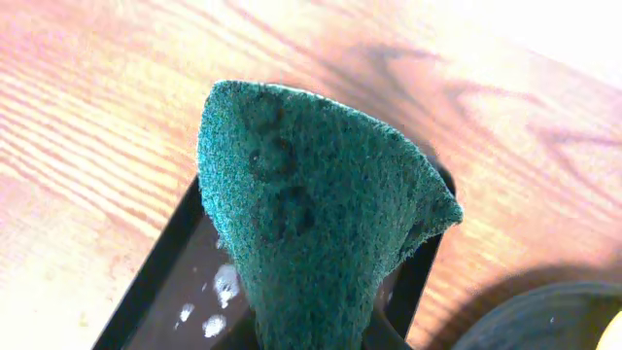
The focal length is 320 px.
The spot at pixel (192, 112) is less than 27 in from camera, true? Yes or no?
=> yes
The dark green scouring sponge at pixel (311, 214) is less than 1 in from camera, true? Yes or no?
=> no
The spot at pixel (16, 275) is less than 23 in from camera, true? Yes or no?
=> yes
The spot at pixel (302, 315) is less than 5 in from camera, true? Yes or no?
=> yes
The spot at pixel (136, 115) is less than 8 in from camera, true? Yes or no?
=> no
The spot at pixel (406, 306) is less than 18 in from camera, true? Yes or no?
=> yes
